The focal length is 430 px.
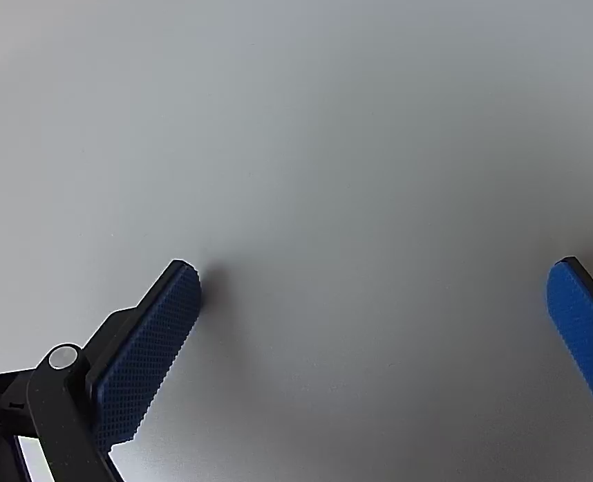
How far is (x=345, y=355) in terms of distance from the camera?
12.0 cm

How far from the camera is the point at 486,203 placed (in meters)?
0.128

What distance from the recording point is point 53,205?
0.540ft

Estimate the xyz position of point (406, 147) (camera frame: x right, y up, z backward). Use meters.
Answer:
(0.038, 0.032, -0.142)

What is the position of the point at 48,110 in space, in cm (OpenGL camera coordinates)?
(-13.4, 5.9, -19.0)

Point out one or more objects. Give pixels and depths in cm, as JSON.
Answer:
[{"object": "white desk", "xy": [373, 104], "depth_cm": 15.2}]

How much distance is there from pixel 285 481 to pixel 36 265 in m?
0.124

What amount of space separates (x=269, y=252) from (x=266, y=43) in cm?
9.9

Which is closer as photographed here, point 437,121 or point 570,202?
point 570,202

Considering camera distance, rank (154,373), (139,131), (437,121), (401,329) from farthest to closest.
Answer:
(139,131), (437,121), (401,329), (154,373)

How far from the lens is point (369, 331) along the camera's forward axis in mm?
121

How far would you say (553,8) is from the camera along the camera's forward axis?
0.523ft

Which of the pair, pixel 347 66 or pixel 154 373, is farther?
pixel 347 66

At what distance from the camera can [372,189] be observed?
0.139 m

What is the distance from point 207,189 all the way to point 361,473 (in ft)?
0.347

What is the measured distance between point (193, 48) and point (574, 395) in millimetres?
207

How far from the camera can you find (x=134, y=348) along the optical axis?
9.0 centimetres

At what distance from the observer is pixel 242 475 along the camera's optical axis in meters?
0.112
